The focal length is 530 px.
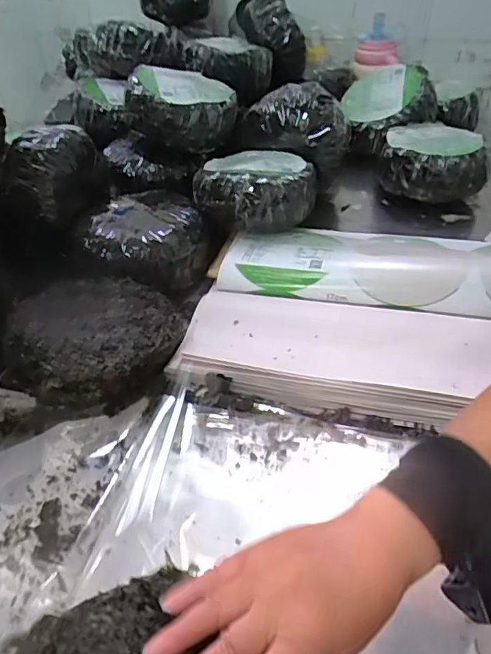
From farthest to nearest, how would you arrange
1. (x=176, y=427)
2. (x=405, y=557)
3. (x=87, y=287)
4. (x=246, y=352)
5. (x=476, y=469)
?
(x=87, y=287) > (x=246, y=352) > (x=176, y=427) > (x=476, y=469) > (x=405, y=557)

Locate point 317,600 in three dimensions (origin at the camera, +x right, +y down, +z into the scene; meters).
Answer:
(0.039, 0.149, 0.285)

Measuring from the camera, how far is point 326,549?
1.025 feet

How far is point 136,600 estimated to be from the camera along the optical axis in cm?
32.6

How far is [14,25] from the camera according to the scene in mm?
1695

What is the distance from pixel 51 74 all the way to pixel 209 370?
5.166ft

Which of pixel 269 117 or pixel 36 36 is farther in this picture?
pixel 36 36

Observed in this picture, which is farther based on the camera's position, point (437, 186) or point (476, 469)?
point (437, 186)

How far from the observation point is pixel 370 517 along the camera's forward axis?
1.091ft

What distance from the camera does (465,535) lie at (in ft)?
1.113

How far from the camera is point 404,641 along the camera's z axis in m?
0.411

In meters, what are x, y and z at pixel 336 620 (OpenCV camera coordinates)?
(0.049, 0.157, 0.280)

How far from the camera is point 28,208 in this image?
753 millimetres

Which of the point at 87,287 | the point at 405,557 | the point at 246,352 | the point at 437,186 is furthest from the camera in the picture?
the point at 437,186

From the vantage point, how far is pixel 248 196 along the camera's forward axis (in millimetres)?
788

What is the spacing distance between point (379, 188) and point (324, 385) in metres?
0.535

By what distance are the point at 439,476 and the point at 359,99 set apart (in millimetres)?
940

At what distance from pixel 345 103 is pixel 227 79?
0.259m

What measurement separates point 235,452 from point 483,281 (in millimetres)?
393

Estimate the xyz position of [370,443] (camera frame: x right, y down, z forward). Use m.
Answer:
(0.131, 0.123, 0.553)

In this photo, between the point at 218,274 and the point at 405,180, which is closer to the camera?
the point at 218,274

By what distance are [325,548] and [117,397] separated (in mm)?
355

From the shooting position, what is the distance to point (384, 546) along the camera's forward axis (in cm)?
31.3
